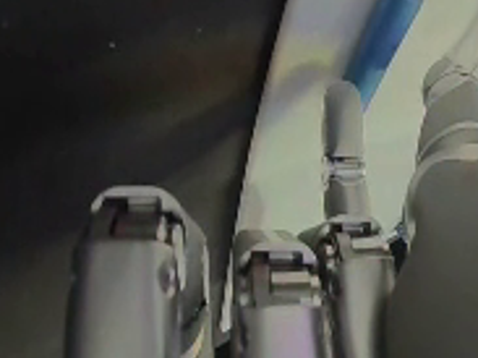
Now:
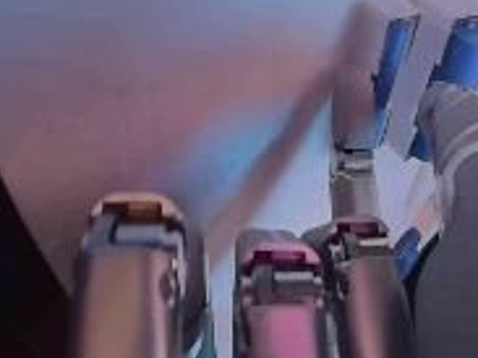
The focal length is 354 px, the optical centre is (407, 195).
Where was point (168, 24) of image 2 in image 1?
out of view
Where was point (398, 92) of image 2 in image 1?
out of view
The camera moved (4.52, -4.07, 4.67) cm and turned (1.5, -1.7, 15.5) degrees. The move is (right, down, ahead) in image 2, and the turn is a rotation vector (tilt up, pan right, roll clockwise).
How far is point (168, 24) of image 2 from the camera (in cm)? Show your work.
Match in image 1: out of view, so can't triangulate
Estimated depth ≈ 6.4 cm
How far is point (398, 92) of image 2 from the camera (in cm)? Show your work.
Match in image 1: out of view, so can't triangulate
Estimated depth ≈ 14.7 cm
